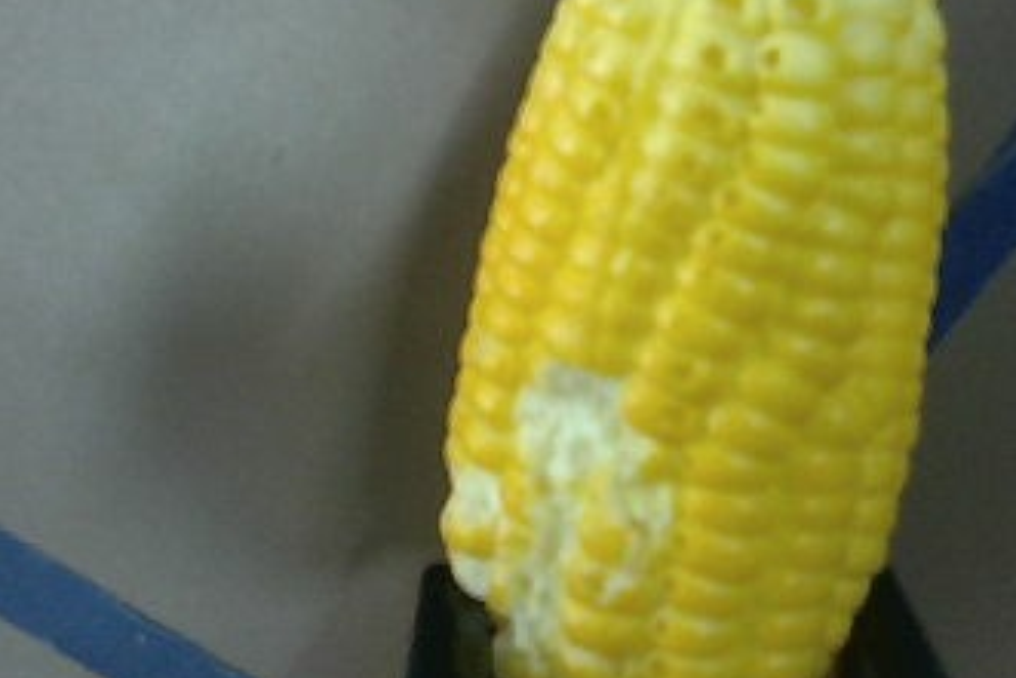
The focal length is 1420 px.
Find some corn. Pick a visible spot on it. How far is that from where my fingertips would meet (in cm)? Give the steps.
Where the fingertips would meet: at (652, 647), depth ≈ 16.0 cm
Corn: at (679, 431), depth ≈ 12.4 cm
Ahead = object depth - fingertip depth = 12.4 - 16.0 = -3.6 cm
Right of the fingertips ≈ 0.0 cm
Down from the fingertips ≈ -3.2 cm
Total distance = √(ahead² + right² + down²) = √((-3.6)² + 0.0² + (-3.2)²) = 4.8 cm
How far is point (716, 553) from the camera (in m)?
0.125
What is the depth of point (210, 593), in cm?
17.3
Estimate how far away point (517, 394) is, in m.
0.132
